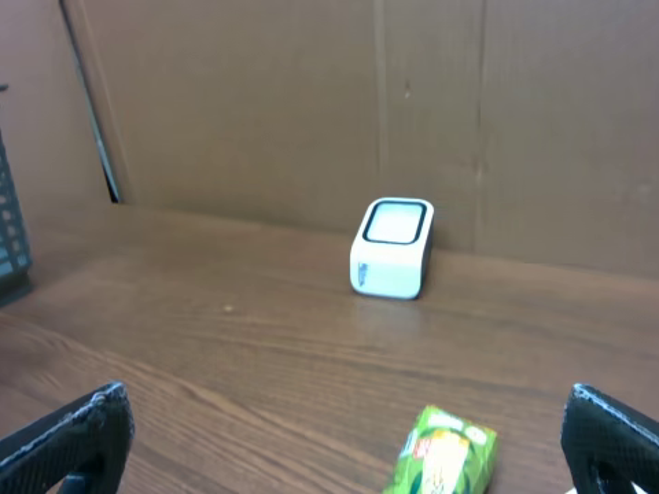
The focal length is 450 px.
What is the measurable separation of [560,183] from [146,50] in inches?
29.02

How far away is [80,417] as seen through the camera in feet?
0.260

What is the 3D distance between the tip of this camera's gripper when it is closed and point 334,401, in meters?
0.322

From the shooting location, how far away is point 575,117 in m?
0.507

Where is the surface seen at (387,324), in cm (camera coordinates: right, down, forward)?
(6.6, 8.7, 50.1)

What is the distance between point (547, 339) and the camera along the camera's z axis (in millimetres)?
448

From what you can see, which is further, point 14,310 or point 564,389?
point 14,310

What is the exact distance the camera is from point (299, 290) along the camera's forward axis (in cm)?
59.0

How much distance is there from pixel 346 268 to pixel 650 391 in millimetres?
377

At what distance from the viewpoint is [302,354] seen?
466 millimetres

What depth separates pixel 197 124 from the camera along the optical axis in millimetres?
826

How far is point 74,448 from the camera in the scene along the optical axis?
7.7cm

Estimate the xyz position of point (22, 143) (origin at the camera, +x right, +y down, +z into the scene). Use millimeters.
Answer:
(-638, -216, 941)

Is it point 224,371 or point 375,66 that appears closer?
point 224,371

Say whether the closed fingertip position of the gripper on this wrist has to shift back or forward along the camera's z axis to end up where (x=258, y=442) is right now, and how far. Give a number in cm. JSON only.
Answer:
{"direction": "forward", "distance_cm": 27.1}

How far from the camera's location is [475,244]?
0.635m

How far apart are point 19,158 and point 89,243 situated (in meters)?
0.309

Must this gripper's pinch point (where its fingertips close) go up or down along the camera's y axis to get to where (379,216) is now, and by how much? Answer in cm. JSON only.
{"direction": "up", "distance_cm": 7.5}

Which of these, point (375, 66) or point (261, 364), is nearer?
point (261, 364)

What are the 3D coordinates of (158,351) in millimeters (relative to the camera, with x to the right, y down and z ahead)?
(-186, 115, 494)

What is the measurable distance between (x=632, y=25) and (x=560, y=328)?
1.070 feet

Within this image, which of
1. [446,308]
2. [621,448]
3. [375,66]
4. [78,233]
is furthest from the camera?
[78,233]

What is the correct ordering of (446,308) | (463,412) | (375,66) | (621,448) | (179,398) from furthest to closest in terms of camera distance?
(375,66)
(446,308)
(179,398)
(463,412)
(621,448)

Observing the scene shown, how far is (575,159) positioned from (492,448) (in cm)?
38.1

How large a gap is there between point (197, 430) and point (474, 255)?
43.3 centimetres

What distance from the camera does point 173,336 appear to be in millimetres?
519

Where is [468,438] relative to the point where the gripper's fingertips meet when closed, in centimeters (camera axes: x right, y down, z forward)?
(9.0, 9.4, 19.9)
